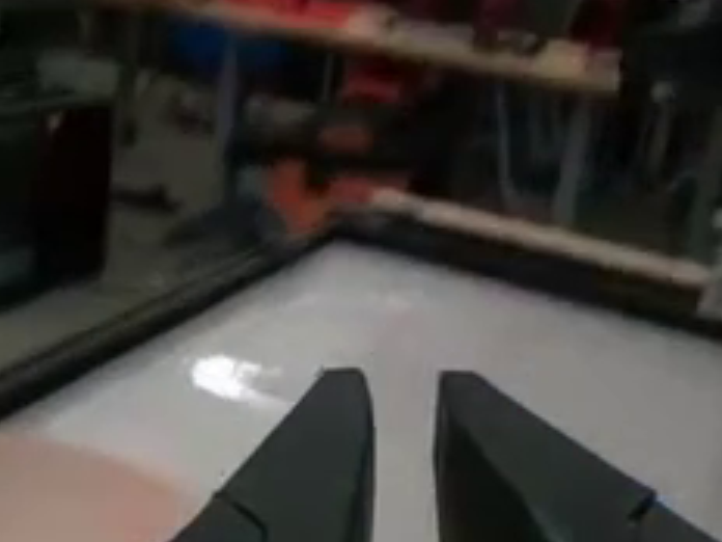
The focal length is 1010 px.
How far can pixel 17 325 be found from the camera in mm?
2801

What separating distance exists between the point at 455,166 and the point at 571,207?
0.397 metres

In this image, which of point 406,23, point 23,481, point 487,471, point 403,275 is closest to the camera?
point 487,471

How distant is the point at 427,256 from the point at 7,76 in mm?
2781

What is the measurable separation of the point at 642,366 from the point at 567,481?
61.6 centimetres

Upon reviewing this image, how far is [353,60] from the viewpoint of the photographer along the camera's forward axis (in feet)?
11.385

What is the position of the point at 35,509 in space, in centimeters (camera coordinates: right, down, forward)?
(-11.6, 8.5, 35.6)

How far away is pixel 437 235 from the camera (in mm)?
845

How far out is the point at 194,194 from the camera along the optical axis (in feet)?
12.765

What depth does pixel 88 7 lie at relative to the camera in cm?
362.7

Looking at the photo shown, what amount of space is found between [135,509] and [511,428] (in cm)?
28.4

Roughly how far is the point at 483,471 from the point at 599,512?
0.014m

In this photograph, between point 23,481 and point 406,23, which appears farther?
point 406,23

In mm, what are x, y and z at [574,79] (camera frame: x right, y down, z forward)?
(562, -507, 2677)

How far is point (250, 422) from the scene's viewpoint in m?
0.532

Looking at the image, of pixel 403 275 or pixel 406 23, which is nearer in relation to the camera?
pixel 403 275

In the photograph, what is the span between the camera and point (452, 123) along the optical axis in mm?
3245

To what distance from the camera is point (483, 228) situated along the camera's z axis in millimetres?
887

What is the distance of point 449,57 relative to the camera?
9.278 feet

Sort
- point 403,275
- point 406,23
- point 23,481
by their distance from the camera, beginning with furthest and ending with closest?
point 406,23, point 403,275, point 23,481

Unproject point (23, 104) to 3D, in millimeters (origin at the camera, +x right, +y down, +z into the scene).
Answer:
(-975, -480, 2867)

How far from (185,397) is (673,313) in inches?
14.79
